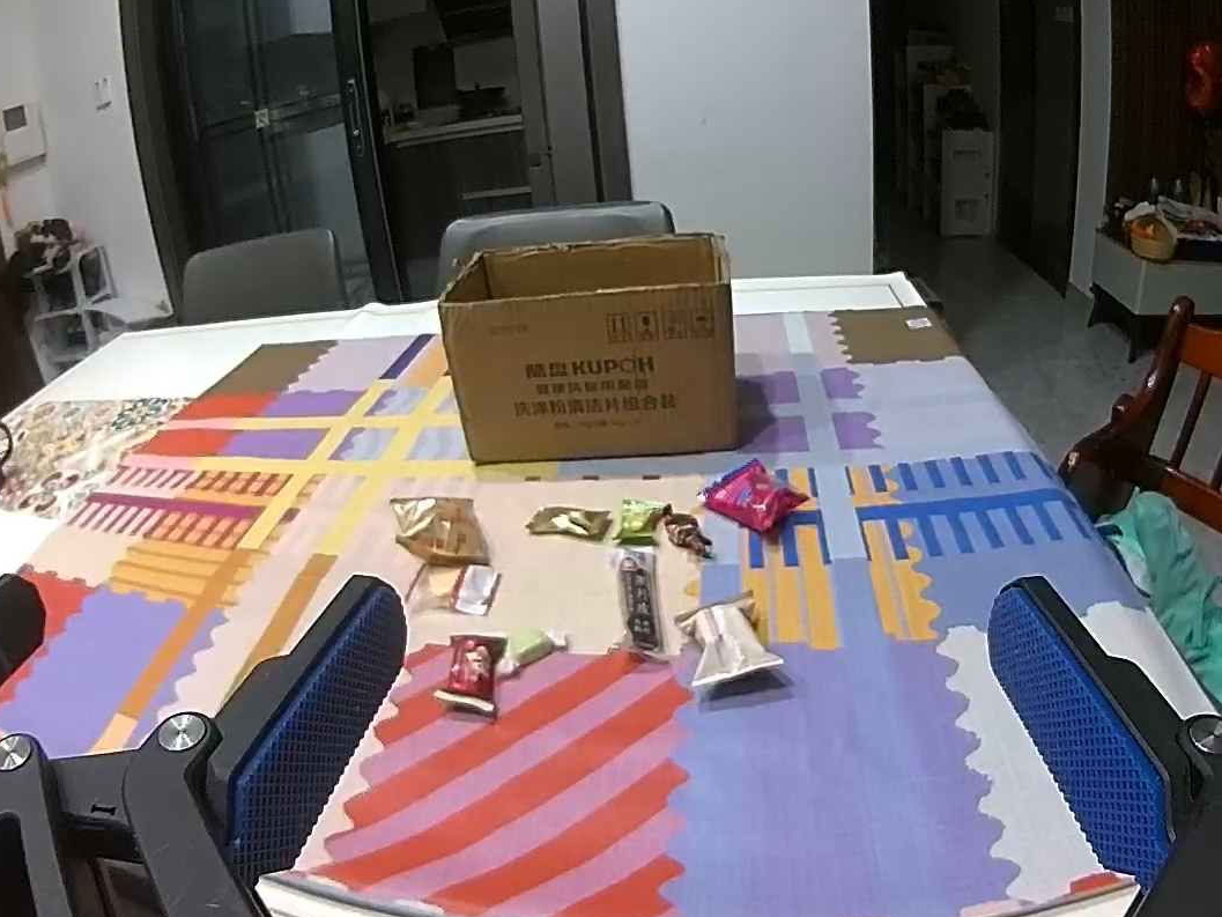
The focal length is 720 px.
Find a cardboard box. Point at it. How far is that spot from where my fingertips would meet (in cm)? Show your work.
Where the fingertips would meet: at (703, 565), depth ≈ 12.9 cm
Cardboard box: at (580, 352), depth ≈ 55.0 cm
Ahead = object depth - fingertip depth = 55.0 - 12.9 = 42.1 cm
Right of the fingertips ≈ -9.2 cm
Down from the fingertips ≈ -4.9 cm
Total distance = sqrt(ahead^2 + right^2 + down^2) = sqrt(42.1^2 + (-9.2)^2 + (-4.9)^2) = 43.4 cm
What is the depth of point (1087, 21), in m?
2.263
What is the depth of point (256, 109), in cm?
172.5
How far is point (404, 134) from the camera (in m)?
3.536
